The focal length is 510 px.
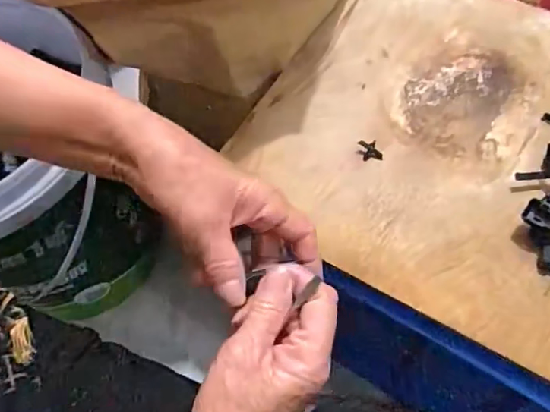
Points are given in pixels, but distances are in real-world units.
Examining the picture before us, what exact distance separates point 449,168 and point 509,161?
0.189 feet

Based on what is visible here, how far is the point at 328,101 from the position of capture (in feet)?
1.75

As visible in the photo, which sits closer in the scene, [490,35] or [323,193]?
[323,193]

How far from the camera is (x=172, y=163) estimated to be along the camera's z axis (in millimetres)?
299

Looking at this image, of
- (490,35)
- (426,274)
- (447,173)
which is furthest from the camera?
(490,35)

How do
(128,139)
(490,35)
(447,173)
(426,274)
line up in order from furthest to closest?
(490,35), (447,173), (426,274), (128,139)

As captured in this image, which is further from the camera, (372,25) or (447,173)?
(372,25)

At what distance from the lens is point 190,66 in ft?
1.78

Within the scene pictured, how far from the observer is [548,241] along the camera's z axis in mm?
436

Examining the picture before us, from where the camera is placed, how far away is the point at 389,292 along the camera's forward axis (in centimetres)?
43.7

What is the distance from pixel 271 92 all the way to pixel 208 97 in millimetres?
82

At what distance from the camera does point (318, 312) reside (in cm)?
28.9

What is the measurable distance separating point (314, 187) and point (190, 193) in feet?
0.67

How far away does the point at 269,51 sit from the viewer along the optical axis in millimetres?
548

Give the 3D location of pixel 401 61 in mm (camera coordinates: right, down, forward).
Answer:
(140, -160, 557)

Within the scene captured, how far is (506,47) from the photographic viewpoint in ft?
1.81

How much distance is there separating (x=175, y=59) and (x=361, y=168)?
0.23 metres

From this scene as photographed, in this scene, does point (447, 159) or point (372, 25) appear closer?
point (447, 159)

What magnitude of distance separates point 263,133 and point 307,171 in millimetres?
67

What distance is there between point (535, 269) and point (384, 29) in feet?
1.04

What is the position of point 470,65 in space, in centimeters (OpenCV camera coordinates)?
(21.2, -15.2, 54.5)

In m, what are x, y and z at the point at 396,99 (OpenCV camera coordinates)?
(0.129, -0.112, 0.533)

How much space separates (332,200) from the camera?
1.567 ft
